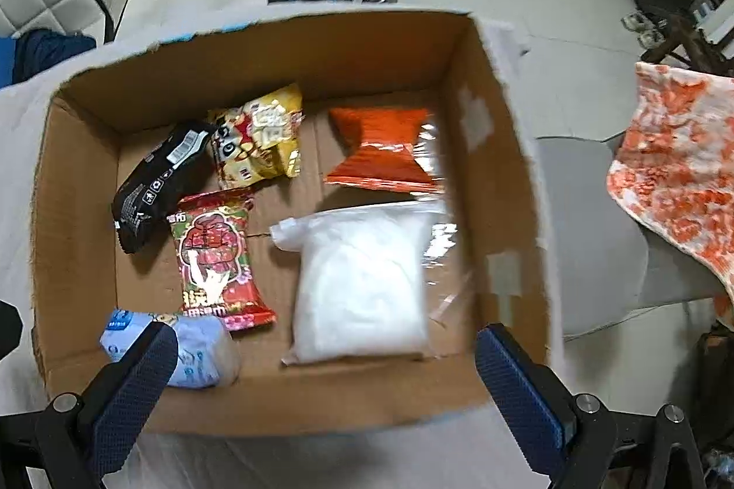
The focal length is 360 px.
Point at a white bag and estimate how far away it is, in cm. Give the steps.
Pixel: (362, 282)
Endpoints: (359, 206), (375, 356)
Size in the image = √((375 - 359)² + (356 - 206)²) = 151 px
Real size ≈ 10.7 cm
Depth = focal length · real size / size in the image = 360 · 10.7 / 151 = 25.5 cm
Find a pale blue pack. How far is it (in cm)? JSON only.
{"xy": [199, 351], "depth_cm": 22.6}
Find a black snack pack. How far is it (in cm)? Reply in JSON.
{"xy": [158, 183], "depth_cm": 25.9}
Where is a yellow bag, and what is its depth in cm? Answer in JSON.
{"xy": [264, 142], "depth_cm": 27.8}
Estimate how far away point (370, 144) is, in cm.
25.4
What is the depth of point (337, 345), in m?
0.231
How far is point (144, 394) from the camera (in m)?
0.086
